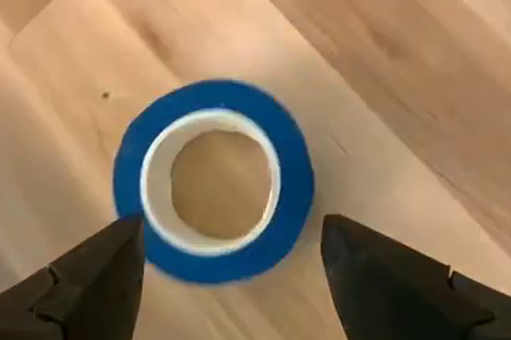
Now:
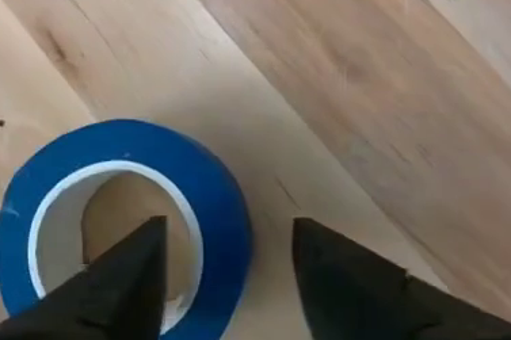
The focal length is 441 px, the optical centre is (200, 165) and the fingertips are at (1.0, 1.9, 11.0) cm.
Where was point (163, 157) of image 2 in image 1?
[248, 106]
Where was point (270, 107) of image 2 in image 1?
[324, 77]
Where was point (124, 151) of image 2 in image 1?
[219, 101]
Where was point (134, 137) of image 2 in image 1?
[224, 92]
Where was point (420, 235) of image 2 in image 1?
[447, 174]
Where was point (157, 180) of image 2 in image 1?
[244, 126]
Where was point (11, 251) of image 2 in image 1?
[127, 184]
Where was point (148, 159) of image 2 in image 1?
[238, 108]
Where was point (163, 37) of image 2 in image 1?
[237, 24]
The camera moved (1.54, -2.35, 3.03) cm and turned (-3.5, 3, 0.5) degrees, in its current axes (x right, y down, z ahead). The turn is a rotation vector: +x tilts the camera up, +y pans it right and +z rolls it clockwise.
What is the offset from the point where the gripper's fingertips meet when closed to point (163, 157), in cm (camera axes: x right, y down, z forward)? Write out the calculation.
Match in image 1: (248, 106)
Lens distortion: small
Without the rotation = (248, 106) rotated by (3.5, -3, -0.5) degrees = (224, 78)
Parallax in y = 78 − 157 = -79 px
Pixels from centre = 78 − 165 = -87 px
Depth = (focal length × move down − pixels from centre × move ahead) ÷ parallax = (441 × (-2.35) − (-87) × 3.03) ÷ (-79) = (-1036.35 − (-263.61)) ÷ (-79) = -772.74 ÷ (-79) = 9.8 cm
Right of the camera = (x − centre x) × depth ÷ focal length = (163 − 200) × 9.8 ÷ 441 = -0.8 cm
Down from the camera = (y − centre y) × depth ÷ focal length = (157 − 165) × 9.8 ÷ 441 = -0.2 cm
Offset = (right, down, depth) − fingertips = (-0.8, -0.2, 9.8) − (1.0, 1.9, 11.0) = (-1.8, -2.1, -1.2) cm
Between the fingers? no
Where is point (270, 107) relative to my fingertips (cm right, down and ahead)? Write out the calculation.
Match in image 1: (324, 77)
Lens distortion: small
Without the rotation = (324, 77) rotated by (3.5, -3, -0.5) degrees = (300, 49)
Parallax in y = 49 − 107 = -58 px
Pixels from centre = 49 − 165 = -116 px
Depth = (focal length × move down − pixels from centre × move ahead) ÷ parallax = (441 × (-2.35) − (-116) × 3.03) ÷ (-58) = (-1036.35 − (-351.48)) ÷ (-58) = -684.87 ÷ (-58) = 11.8 cm
Right of the camera = (x − centre x) × depth ÷ focal length = (270 − 200) × 11.8 ÷ 441 = 1.9 cm
Down from the camera = (y − centre y) × depth ÷ focal length = (107 − 165) × 11.8 ÷ 441 = -1.6 cm
Offset = (right, down, depth) − fingertips = (1.9, -1.6, 11.8) − (1.0, 1.9, 11.0) = (0.9, -3.5, 0.8) cm
Between the fingers? no
